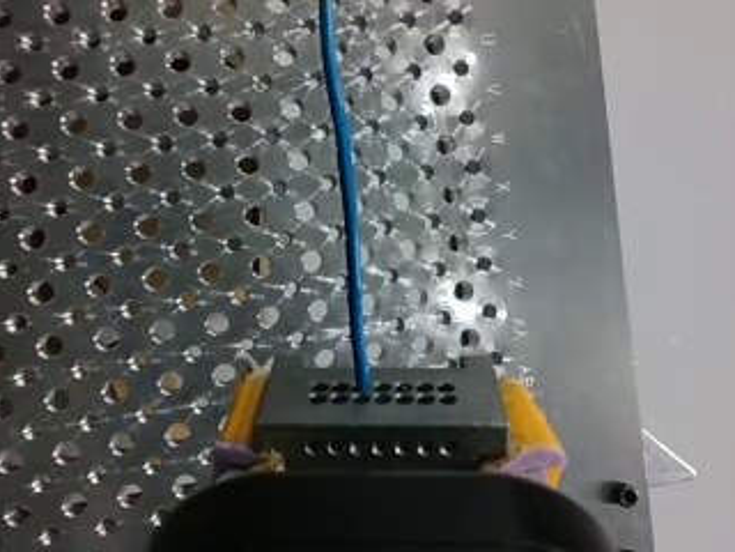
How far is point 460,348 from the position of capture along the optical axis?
283mm

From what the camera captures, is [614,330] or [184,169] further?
[614,330]

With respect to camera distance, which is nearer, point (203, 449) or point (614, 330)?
point (203, 449)

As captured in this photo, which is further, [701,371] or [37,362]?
[701,371]

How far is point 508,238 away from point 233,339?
11.9cm

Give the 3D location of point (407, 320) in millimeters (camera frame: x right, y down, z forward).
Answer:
(16, 18, 279)

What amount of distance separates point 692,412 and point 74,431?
26.8 cm

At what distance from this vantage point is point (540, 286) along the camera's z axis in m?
0.289

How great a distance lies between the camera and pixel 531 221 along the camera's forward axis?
288mm

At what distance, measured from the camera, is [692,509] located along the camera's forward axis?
32.3 cm

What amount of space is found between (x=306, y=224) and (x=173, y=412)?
0.290ft

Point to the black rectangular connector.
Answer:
(380,417)

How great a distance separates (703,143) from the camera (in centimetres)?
31.4

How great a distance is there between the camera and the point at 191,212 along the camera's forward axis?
26.5 cm

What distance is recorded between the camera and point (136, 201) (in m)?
0.261

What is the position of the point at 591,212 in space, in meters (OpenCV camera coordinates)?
(0.095, -0.027, 0.293)

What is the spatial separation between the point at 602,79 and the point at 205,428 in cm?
21.7

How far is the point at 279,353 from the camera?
0.887 feet
